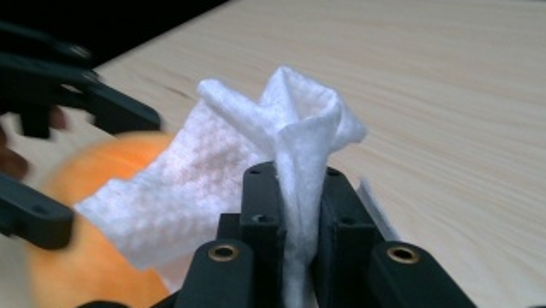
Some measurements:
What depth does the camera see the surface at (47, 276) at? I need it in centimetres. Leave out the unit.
12.2
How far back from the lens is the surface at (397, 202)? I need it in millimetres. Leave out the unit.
242
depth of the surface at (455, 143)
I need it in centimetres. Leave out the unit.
27.4
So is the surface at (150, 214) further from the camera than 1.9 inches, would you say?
Yes.
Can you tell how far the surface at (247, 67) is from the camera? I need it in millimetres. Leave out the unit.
434
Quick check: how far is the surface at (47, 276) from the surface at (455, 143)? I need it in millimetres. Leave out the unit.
262
